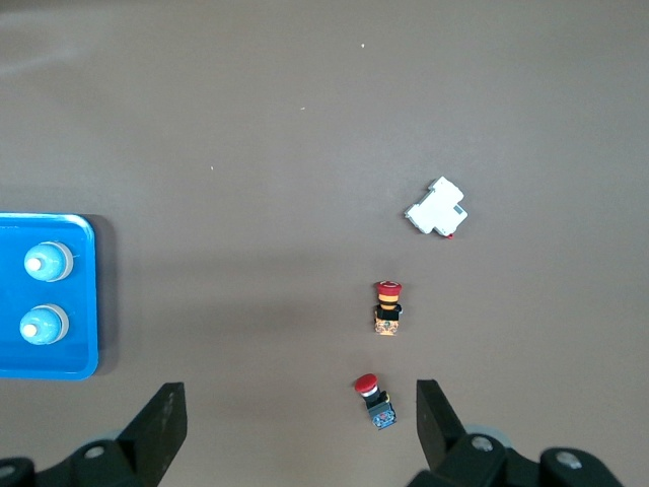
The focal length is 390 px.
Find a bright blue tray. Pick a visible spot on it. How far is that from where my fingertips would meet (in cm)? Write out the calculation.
Where the fingertips would meet: pixel (300, 388), depth ≈ 16.4 cm
Bright blue tray: pixel (71, 359), depth ≈ 63.9 cm
Ahead = object depth − fingertip depth = 63.9 − 16.4 = 47.5 cm
Right of the fingertips ≈ -40.9 cm
Down from the fingertips ≈ 12.9 cm
Distance = √(ahead² + right² + down²) = √(47.5² + (-40.9)² + 12.9²) = 64.0 cm
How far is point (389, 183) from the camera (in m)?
0.598
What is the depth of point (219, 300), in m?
0.627
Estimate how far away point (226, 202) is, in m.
0.613
